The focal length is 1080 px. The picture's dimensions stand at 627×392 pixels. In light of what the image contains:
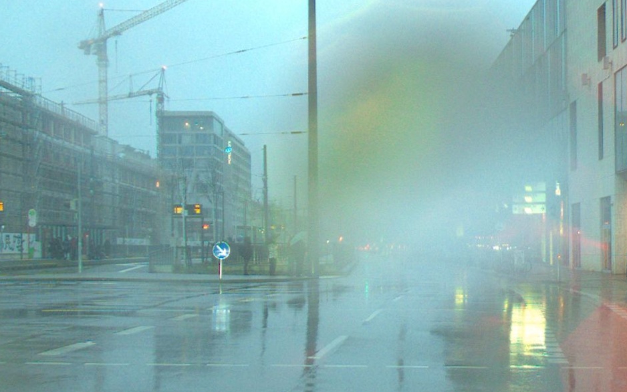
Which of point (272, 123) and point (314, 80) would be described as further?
point (314, 80)

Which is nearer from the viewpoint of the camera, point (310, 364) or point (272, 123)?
point (310, 364)

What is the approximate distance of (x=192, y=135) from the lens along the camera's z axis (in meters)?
39.8

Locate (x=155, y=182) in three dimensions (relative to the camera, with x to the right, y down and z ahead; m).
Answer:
(-5.58, -0.44, 39.62)

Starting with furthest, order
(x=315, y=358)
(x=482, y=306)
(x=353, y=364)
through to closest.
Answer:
1. (x=482, y=306)
2. (x=315, y=358)
3. (x=353, y=364)

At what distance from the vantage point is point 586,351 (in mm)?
55863

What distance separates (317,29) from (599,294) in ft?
67.3

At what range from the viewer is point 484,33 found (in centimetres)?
5576

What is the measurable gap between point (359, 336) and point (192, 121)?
78.9 ft

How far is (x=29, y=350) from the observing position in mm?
14213

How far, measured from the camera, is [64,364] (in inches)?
515

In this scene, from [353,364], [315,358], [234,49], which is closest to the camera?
[353,364]

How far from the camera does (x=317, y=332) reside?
150 feet

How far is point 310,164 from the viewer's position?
4600 centimetres

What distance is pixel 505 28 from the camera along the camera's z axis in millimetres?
55670

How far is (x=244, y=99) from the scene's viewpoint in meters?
46.5

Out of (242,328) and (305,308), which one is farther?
(305,308)

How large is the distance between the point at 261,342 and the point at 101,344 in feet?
80.5

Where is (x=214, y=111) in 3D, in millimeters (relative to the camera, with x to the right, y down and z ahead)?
(-3524, -2906, 39903)

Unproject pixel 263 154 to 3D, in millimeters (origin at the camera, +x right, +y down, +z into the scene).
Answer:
(-1800, -1412, 40002)

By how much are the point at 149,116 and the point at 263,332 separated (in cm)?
844

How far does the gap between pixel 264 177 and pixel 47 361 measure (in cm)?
2667

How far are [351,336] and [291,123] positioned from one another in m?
24.1
